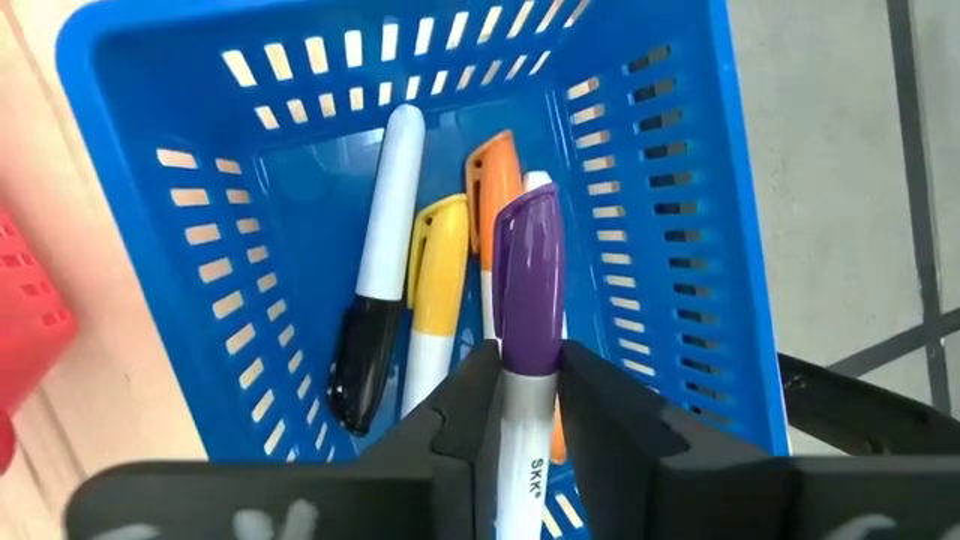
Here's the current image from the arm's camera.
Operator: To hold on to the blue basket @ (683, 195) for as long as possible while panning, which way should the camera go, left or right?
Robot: right
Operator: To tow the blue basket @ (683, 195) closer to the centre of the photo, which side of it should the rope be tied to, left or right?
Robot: left
